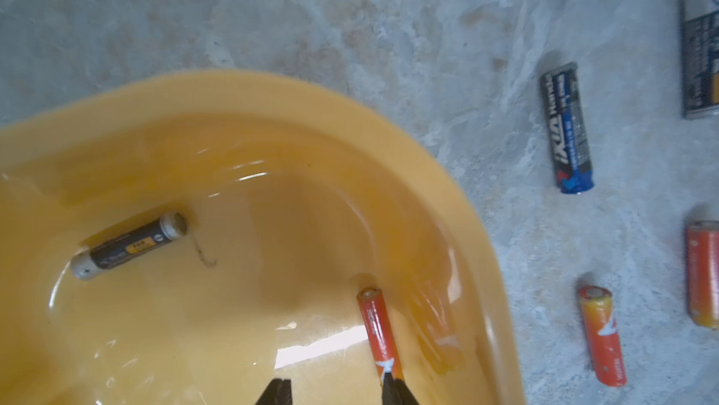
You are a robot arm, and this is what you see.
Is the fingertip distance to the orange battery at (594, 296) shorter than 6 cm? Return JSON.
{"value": false}
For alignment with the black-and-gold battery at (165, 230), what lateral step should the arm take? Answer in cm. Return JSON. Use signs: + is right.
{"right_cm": -6.1}
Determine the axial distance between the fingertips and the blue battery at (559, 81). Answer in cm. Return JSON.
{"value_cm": 4.6}
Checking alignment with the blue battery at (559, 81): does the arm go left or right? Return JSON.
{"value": "right"}
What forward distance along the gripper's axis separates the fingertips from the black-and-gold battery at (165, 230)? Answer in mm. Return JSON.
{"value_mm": 26}
